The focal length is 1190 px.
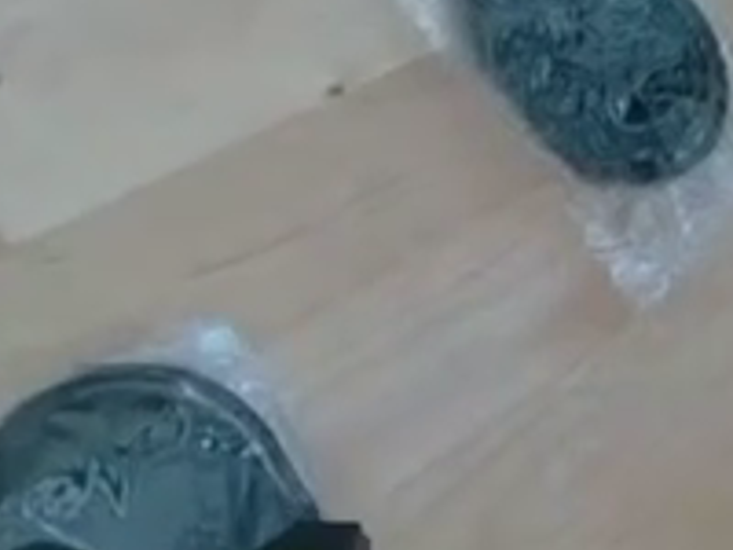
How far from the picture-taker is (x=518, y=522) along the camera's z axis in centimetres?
30.4

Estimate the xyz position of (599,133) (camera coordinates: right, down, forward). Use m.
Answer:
(0.068, -0.040, 0.339)

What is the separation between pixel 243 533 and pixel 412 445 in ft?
0.16

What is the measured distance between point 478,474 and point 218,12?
0.14 metres

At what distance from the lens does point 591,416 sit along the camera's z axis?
1.048ft

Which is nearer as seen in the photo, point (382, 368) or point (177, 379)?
point (177, 379)

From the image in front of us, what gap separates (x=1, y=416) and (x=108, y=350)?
27mm

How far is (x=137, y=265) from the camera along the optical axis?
0.945 feet

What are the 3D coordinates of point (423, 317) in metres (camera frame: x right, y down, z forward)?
(0.016, 0.011, 0.310)

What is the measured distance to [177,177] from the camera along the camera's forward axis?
297 mm

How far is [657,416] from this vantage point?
0.33 metres

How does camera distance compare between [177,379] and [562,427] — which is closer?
[177,379]

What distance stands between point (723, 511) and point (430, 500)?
0.09 meters

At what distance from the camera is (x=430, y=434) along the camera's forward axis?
0.30 m

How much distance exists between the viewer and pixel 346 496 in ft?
0.95

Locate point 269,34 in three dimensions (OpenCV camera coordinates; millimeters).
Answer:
(-24, -62, 315)

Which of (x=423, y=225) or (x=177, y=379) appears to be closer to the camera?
(x=177, y=379)

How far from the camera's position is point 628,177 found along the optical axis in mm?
340

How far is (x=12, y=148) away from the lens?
11.23 inches

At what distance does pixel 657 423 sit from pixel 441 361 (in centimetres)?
6.8

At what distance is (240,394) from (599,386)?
10.0 centimetres
